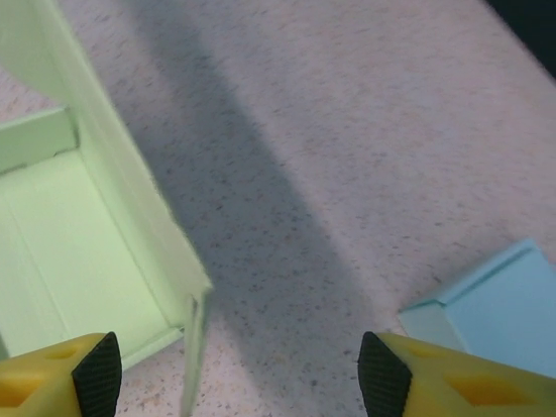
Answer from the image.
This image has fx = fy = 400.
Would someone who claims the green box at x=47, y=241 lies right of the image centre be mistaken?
Yes
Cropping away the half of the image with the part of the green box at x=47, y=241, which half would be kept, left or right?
Right
